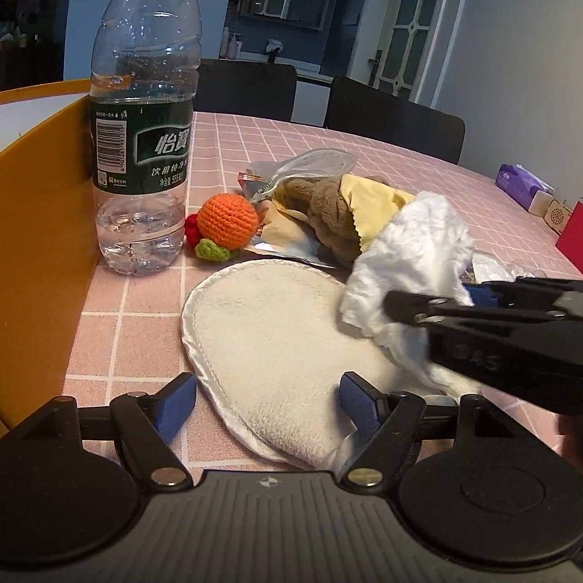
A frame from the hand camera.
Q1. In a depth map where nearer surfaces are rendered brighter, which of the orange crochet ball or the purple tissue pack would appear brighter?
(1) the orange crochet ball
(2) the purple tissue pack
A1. (1)

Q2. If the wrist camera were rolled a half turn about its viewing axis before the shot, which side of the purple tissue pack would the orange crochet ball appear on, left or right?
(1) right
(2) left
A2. (1)

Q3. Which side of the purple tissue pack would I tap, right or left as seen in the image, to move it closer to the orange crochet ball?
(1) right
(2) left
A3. (1)

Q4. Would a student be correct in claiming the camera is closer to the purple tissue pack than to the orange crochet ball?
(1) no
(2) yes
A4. (1)

